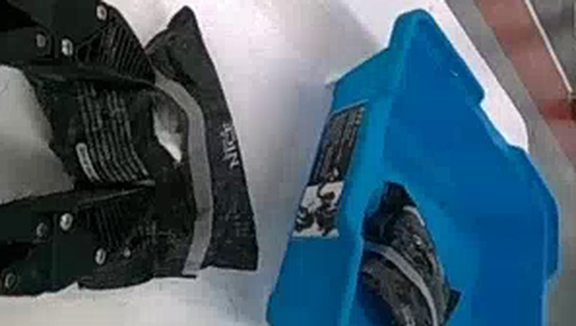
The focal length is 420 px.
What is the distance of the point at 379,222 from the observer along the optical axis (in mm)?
304

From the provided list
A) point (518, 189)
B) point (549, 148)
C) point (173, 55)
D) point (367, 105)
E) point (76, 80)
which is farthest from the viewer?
point (549, 148)

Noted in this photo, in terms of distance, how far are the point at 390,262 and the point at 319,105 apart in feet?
0.390

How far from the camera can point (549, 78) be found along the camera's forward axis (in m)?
3.690

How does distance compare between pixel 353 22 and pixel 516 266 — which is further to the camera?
pixel 516 266

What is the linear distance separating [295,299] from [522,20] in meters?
3.790

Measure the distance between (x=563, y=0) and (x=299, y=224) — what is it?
536.2 centimetres

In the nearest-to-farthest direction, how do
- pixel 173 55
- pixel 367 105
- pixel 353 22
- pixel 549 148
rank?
pixel 173 55, pixel 367 105, pixel 353 22, pixel 549 148

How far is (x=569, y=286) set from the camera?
356.8cm

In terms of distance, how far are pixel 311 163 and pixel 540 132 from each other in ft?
12.015

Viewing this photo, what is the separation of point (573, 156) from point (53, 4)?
4783 millimetres

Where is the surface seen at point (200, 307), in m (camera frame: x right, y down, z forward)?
(-0.046, 0.076, 0.228)

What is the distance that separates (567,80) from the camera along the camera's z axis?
162.45 inches

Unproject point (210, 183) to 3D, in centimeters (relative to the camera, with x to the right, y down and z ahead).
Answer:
(-3.6, 0.9, 19.4)

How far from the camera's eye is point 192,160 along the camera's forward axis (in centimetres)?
19.5

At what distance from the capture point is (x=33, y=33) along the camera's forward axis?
0.119m

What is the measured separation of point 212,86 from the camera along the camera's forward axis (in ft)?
0.645

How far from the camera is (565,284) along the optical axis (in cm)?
349.6

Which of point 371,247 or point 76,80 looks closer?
point 76,80

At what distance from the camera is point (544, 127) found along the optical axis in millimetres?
3441

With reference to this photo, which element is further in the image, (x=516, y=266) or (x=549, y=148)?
(x=549, y=148)

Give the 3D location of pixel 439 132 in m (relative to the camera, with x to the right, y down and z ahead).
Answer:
(0.131, -0.027, 0.364)

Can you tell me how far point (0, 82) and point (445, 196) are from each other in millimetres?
381
